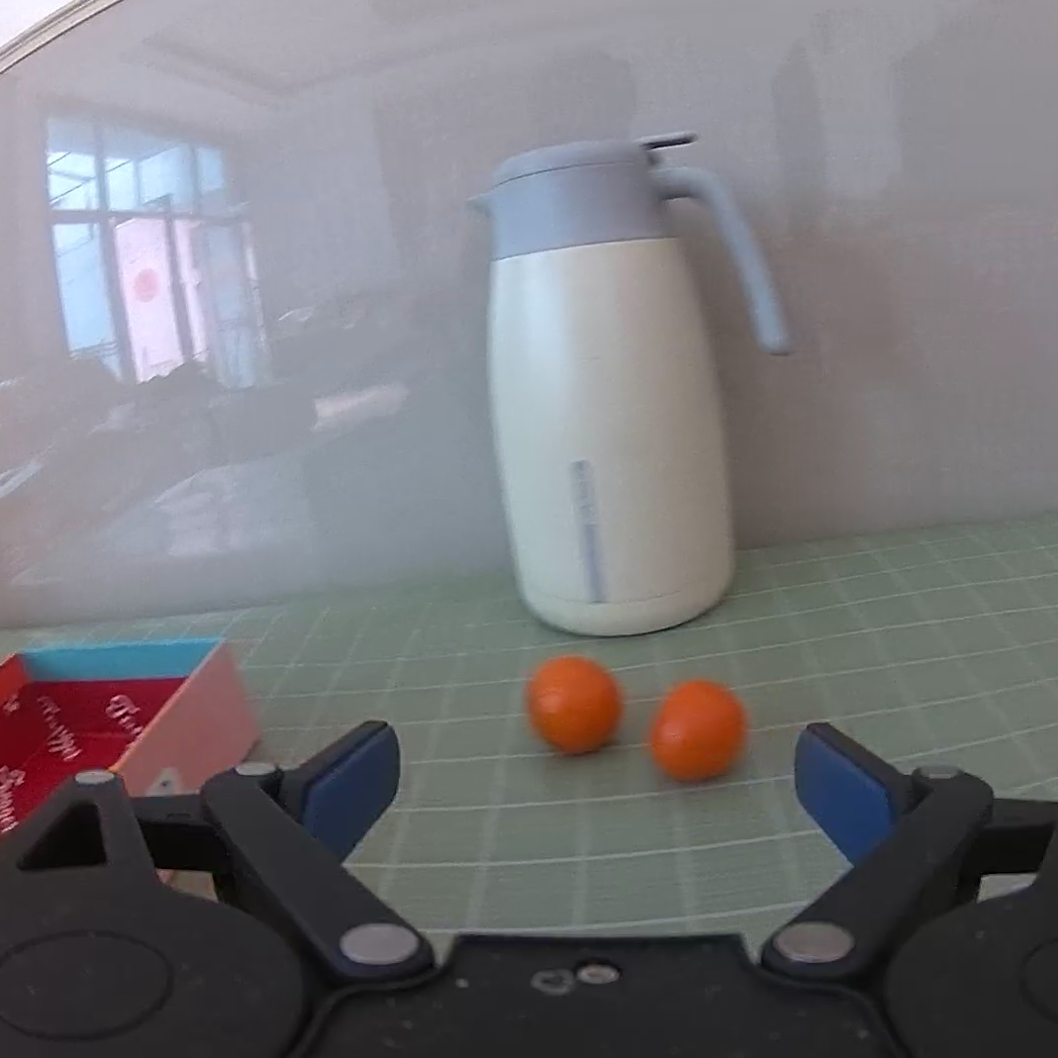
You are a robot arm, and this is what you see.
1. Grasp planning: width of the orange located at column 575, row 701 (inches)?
Approx. 1.6 inches
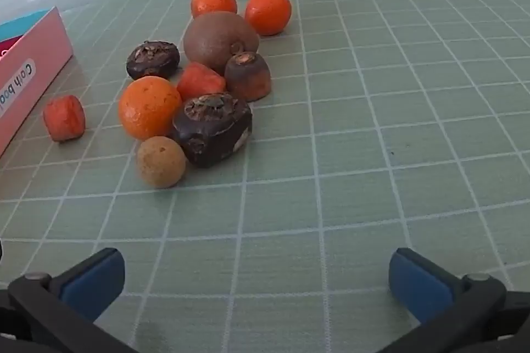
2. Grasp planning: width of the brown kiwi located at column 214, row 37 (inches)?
Approx. 1.9 inches
